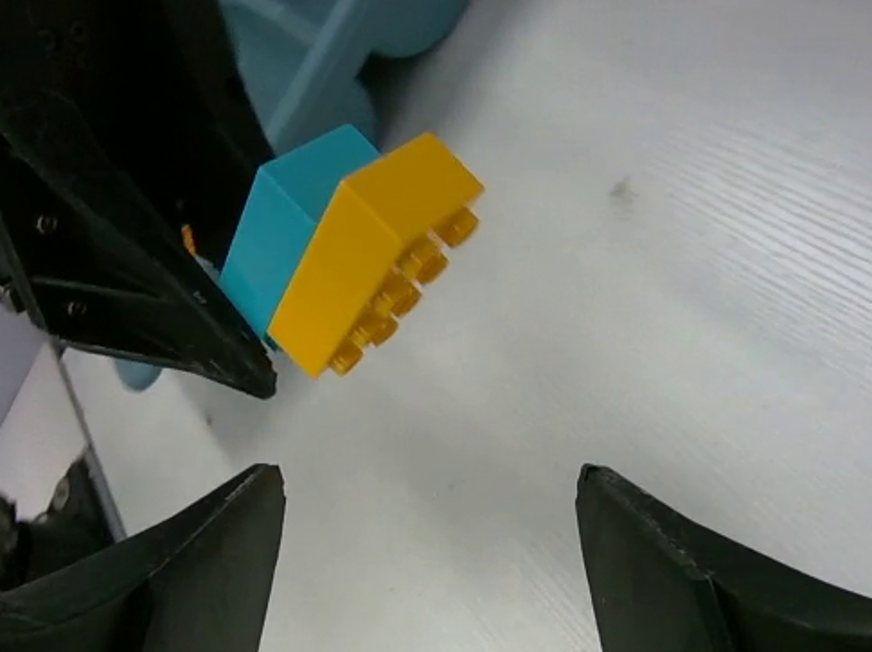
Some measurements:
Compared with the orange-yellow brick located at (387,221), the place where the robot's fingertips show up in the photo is lower.
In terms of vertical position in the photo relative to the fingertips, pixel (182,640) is further down.
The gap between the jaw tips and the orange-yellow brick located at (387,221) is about 5.4 centimeters.
